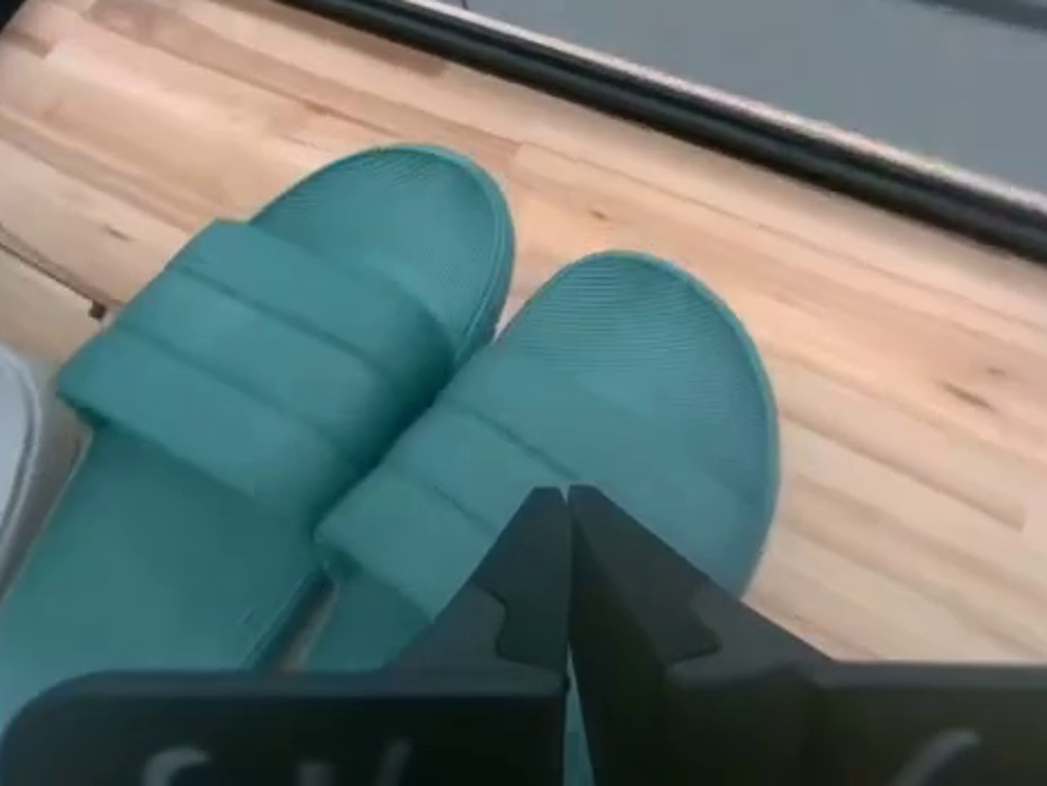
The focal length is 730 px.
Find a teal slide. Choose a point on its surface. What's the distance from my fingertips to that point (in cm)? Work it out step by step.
Where the fingertips would meet: pixel (573, 509), depth: about 10.9 cm
Teal slide: pixel (248, 388), depth: about 19.9 cm
Forward = object depth - fingertip depth = 19.9 - 10.9 = 9.0 cm
Right of the fingertips: about -8.0 cm
Down from the fingertips: about -1.8 cm
Distance = sqrt(forward^2 + right^2 + down^2) = sqrt(9.0^2 + (-8.0)^2 + (-1.8)^2) = 12.2 cm
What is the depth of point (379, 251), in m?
0.243
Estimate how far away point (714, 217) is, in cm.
41.8
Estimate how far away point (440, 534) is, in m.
0.178
